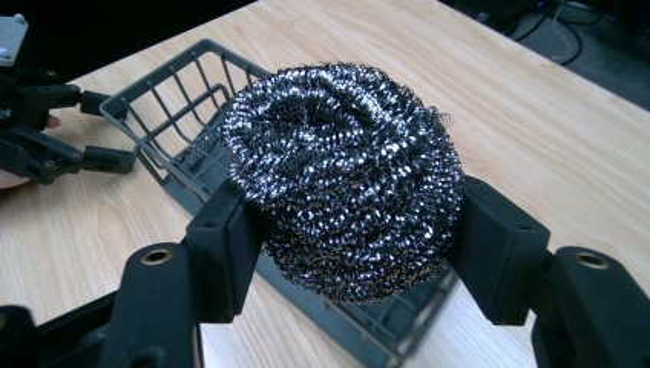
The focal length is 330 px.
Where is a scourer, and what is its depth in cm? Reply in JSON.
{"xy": [345, 170], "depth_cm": 7.4}
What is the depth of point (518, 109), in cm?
32.9
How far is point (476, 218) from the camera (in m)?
0.08
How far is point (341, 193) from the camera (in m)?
0.07
